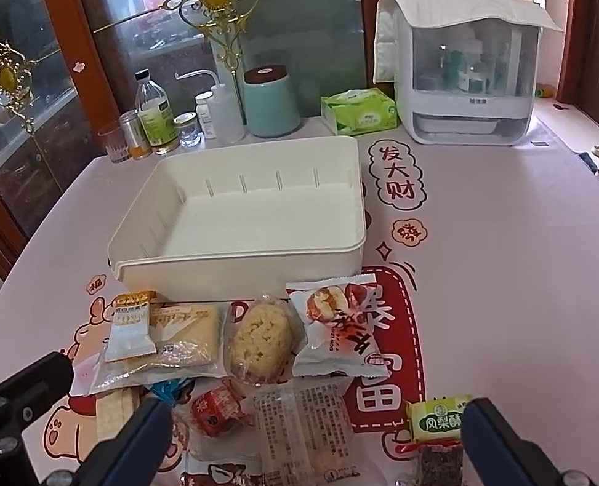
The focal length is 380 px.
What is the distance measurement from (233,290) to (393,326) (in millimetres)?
188

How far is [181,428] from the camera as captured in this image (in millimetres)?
335

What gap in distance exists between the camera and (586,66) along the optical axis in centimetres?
226.0

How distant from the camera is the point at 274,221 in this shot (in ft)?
1.807

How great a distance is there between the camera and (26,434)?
341 mm

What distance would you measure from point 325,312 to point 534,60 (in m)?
0.578

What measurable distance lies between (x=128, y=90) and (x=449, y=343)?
34.14 inches

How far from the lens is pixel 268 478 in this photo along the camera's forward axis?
0.261m

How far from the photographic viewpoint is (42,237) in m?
0.658

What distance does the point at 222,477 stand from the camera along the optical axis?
0.907 ft

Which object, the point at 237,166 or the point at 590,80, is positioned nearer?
the point at 237,166

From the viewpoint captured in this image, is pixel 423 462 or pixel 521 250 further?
pixel 521 250

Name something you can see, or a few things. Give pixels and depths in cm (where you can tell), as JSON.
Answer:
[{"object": "green pineapple cake", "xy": [438, 416], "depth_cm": 29.4}, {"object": "round rice cake", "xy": [261, 342], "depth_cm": 36.7}, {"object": "biscuit pack", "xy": [186, 339], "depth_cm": 36.2}, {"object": "empty white bin", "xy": [241, 271], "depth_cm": 40.6}, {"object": "clear long bar", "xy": [306, 440]}]

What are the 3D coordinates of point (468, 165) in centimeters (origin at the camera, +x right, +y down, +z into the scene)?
(29.1, -14.3, 60.4)

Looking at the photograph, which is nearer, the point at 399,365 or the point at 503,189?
the point at 399,365

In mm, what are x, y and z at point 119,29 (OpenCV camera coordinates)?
(-411, -504, 691)

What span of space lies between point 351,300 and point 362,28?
2.071ft

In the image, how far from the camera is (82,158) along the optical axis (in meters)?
0.959
